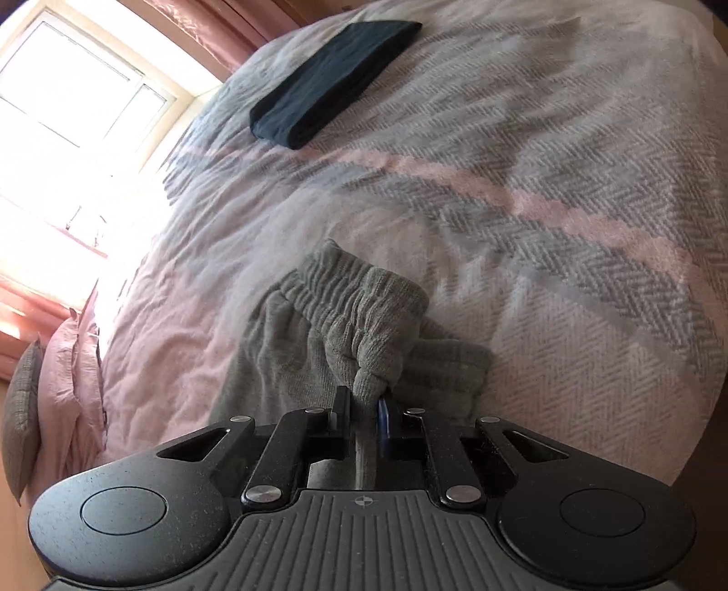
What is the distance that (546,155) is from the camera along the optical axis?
23.6 centimetres

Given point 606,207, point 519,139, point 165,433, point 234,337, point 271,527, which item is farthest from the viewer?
point 165,433

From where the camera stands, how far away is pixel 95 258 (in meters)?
1.363

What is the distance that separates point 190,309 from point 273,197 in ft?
0.723

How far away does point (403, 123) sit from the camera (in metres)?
0.356

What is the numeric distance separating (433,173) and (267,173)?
1.007ft

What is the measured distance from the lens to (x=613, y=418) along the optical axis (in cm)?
14.8

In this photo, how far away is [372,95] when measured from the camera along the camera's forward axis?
1.406 feet

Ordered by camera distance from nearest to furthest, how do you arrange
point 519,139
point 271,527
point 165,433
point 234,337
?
point 271,527 → point 519,139 → point 234,337 → point 165,433

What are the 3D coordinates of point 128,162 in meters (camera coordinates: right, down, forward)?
(-1.744, -1.144, 1.896)

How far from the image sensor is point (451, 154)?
0.297 metres

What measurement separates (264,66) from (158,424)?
99.5cm

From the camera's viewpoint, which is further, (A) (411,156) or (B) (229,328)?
(B) (229,328)

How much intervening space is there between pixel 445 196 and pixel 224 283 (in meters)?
0.324

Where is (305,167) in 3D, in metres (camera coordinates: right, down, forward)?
(-0.080, -0.208, 0.442)

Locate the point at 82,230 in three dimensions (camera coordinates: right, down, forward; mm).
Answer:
(-1825, -551, 1597)

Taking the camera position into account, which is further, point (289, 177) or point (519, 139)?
point (289, 177)

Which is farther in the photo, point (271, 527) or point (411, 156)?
point (411, 156)

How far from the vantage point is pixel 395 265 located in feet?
0.941

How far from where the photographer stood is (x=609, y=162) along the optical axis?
0.629 ft

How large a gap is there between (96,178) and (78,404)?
2134 mm

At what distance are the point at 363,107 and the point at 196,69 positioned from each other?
1799 millimetres

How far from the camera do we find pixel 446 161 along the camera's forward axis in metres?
0.299
